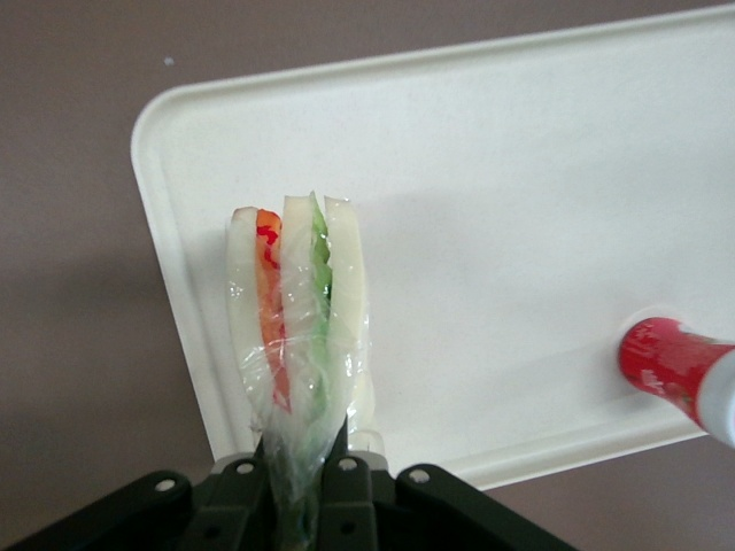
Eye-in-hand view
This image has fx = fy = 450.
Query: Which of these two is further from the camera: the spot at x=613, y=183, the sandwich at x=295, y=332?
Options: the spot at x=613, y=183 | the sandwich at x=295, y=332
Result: the spot at x=613, y=183
